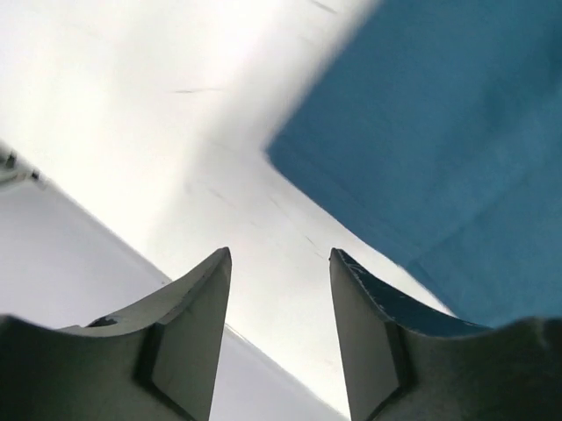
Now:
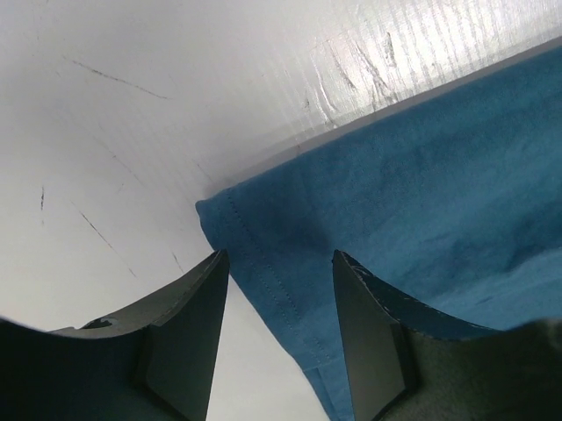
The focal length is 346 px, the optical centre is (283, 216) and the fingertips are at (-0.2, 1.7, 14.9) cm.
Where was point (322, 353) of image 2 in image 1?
[409, 245]
